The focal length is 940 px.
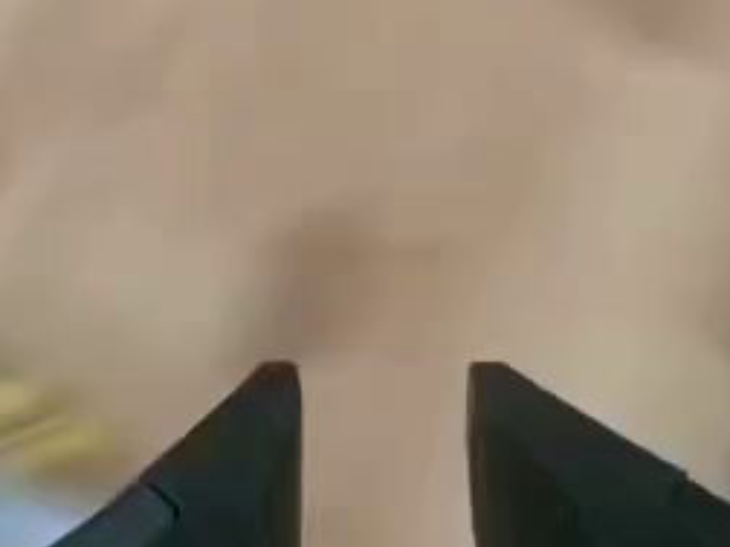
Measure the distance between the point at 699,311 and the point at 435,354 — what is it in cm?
6.9

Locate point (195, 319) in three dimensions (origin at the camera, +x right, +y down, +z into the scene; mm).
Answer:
(-33, 9, 183)

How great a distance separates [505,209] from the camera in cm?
21.3

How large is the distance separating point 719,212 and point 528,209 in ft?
0.173

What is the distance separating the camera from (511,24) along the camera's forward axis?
227 millimetres

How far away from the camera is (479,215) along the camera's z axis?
21.0cm

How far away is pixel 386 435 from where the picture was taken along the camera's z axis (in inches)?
7.50

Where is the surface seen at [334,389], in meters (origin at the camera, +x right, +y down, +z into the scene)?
(-0.006, 0.023, 0.189)

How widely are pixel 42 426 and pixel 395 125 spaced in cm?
9.8

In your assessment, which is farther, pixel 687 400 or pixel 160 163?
pixel 687 400

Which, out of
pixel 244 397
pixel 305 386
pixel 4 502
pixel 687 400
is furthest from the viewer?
pixel 687 400

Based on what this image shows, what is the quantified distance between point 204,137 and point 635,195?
0.339 ft

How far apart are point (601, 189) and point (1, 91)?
0.135 m

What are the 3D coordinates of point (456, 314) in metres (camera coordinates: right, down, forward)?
(0.019, 0.009, 0.203)

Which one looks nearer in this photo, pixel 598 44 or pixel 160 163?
pixel 160 163

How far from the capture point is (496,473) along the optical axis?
9.0cm

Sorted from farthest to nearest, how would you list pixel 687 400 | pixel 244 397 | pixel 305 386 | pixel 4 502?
pixel 687 400
pixel 305 386
pixel 4 502
pixel 244 397

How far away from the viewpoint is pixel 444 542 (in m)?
0.189

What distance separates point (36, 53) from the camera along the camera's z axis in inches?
7.28

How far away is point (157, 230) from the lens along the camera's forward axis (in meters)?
0.185

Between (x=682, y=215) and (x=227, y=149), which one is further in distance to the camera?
(x=682, y=215)

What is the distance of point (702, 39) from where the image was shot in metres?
0.246

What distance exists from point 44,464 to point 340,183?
3.25 inches
